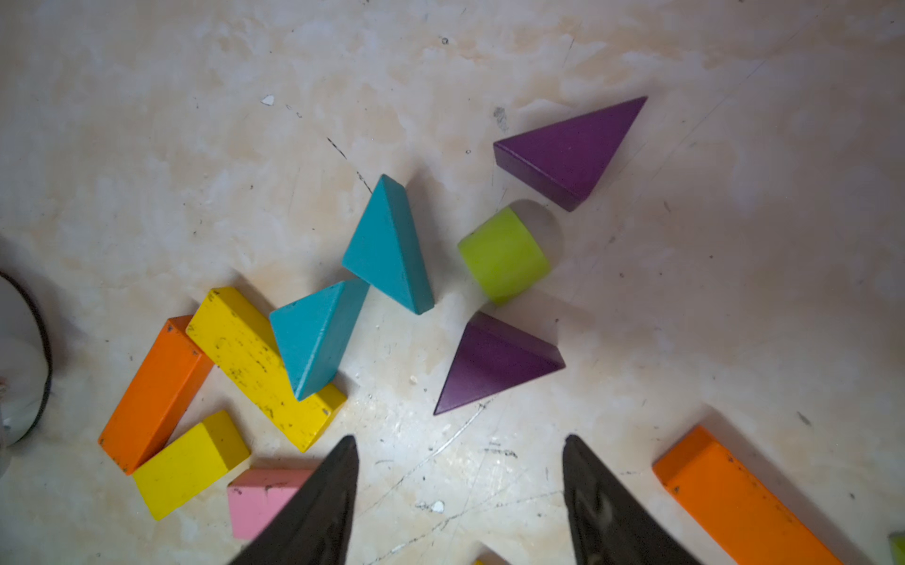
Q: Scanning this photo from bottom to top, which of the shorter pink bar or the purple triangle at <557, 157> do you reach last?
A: the purple triangle
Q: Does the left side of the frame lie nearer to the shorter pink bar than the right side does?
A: yes
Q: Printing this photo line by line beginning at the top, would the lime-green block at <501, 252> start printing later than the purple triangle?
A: yes
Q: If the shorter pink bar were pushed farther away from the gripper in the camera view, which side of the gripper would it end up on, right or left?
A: left
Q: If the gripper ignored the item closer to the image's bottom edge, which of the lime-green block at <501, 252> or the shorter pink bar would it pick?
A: the lime-green block
